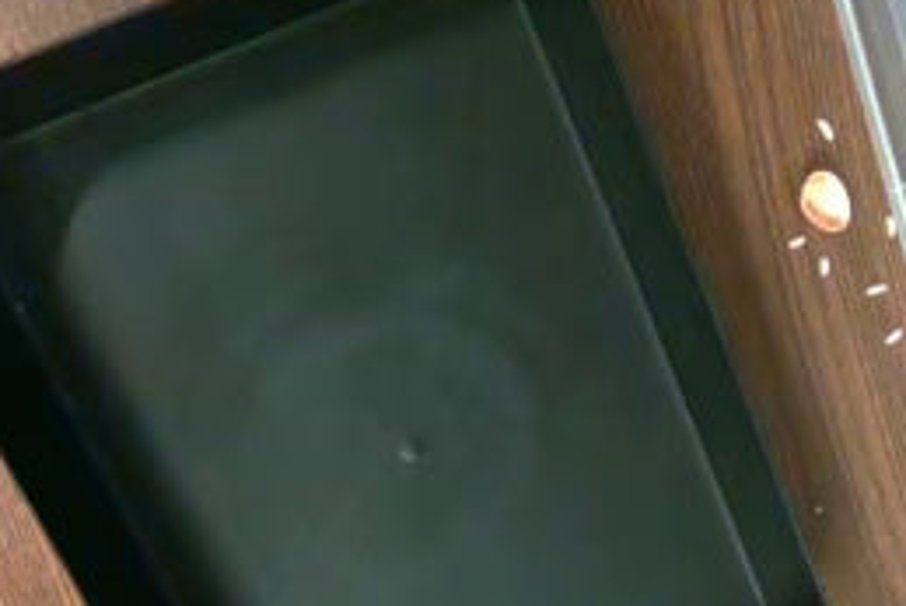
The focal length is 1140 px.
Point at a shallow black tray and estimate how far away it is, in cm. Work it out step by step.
Position in the image: (278, 232)
Endpoints: (72, 569), (709, 316)
Span in the image = sqrt((709 - 72)^2 + (569 - 316)^2) = 685 px
Physical span: about 19.9 cm
Depth = focal length * physical span / span in the image = 1140 * 19.9 / 685 = 33.1 cm
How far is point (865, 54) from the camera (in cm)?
35.5
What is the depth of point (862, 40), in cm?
35.3
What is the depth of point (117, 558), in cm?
33.4
